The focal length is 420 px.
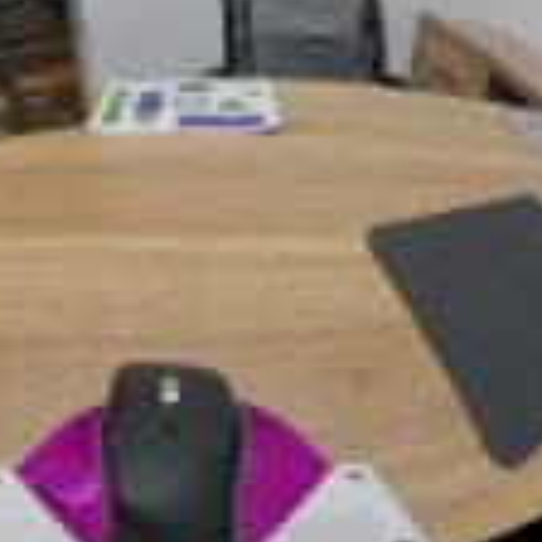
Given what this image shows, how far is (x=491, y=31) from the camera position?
1188mm

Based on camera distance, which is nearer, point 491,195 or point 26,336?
point 26,336

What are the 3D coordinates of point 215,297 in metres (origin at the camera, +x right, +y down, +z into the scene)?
(-0.034, 0.017, 0.262)

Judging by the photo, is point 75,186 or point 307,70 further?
point 307,70

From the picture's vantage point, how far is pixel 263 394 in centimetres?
22.1

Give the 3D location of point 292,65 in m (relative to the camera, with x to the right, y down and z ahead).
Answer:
(0.062, -0.422, 0.809)

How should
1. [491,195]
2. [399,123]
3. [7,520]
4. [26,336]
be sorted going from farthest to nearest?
[399,123] → [491,195] → [26,336] → [7,520]

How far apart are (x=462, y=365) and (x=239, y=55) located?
782mm

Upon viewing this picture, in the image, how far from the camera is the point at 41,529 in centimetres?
7.0

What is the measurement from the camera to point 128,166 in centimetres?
34.8

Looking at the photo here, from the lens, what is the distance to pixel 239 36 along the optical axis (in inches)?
31.18

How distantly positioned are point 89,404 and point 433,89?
1.324 metres

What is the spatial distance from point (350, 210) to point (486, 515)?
9.80 inches

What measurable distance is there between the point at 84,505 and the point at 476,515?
0.663 ft

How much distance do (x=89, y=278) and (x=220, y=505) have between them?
0.624 ft

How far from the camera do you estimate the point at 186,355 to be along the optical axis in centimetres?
23.1

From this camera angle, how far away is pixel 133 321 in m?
0.241

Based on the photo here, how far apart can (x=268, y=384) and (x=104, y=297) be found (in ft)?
0.378

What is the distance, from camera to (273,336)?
0.811ft

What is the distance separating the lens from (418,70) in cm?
125.3

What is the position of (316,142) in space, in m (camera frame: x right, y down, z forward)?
(0.049, -0.125, 0.406)

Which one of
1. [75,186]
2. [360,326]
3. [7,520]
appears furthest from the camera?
[75,186]
